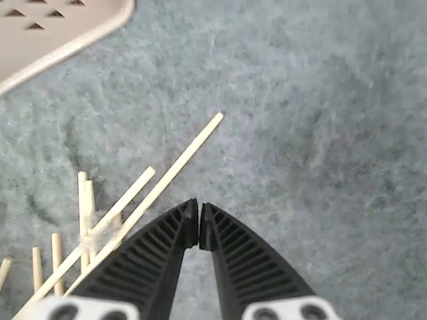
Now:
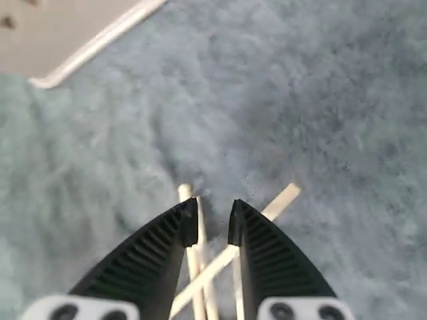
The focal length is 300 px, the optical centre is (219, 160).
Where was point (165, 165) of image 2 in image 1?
[71, 158]
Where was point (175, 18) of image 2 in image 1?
[90, 56]
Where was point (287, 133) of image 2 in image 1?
[159, 136]
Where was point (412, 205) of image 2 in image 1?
[232, 184]
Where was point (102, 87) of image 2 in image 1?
[31, 100]
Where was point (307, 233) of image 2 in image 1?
[167, 206]
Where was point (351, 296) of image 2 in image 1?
[194, 251]
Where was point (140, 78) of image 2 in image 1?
[60, 95]
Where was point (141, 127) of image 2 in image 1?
[57, 130]
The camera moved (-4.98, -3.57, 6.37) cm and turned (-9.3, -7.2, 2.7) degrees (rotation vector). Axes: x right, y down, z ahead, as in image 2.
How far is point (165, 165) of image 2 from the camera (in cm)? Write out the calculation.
In image 1: (71, 158)
Lens distortion: small
With the camera's turn undone = (71, 158) rotated by (9.3, 7.2, -2.7) degrees = (113, 116)
Parallax in x = 113 − 165 = -52 px
Pixels from centre = 113 − 219 = -106 px
Depth = (focal length × move right − pixels from centre × move ahead) ÷ parallax = (300 × (-4.98) − (-106) × 6.37) ÷ (-52) = (-1494 − (-675.22)) ÷ (-52) = -818.78 ÷ (-52) = 15.7 cm
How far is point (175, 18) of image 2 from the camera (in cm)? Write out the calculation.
In image 1: (90, 56)
Lens distortion: small
With the camera's turn undone = (90, 56) rotated by (9.3, 7.2, -2.7) degrees = (119, 10)
Parallax in x = 119 − 175 = -56 px
Pixels from centre = 119 − 219 = -100 px
Depth = (focal length × move right − pixels from centre × move ahead) ÷ parallax = (300 × (-4.98) − (-100) × 6.37) ÷ (-56) = (-1494 − (-637)) ÷ (-56) = -857 ÷ (-56) = 15.3 cm
